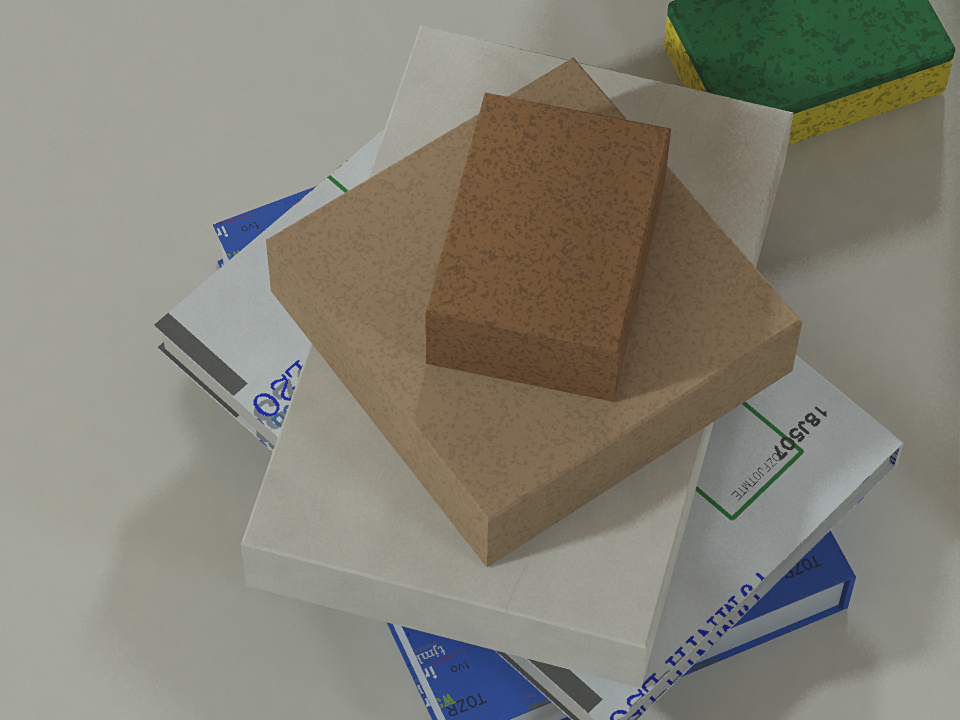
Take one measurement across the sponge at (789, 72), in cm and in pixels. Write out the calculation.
Real span ≈ 9.4 cm
Edges: (677, 72), (949, 72)
Span in the image = 949 - 677 = 272 px
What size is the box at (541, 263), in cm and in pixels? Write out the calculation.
Real span ≈ 8.3 cm
Edges: (514, 381), (577, 110)
Span in the image = √((577 - 514)² + (381 - 110)²) = 278 px
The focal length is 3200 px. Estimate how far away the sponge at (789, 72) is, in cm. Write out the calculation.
Depth = focal length · real span / span in the image = 3200 · 9.4 / 272 = 110.6 cm
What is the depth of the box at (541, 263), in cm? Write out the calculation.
Depth = focal length · real span / span in the image = 3200 · 8.3 / 278 = 95.5 cm
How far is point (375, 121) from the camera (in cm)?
111.4
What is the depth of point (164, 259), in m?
1.086
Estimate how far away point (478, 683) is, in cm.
98.6
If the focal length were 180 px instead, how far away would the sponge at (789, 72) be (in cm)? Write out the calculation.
Depth = focal length · real span / span in the image = 180 · 9.4 / 272 = 6.2 cm
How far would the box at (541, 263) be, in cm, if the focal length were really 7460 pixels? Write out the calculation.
Depth = focal length · real span / span in the image = 7460 · 8.3 / 278 = 222.7 cm
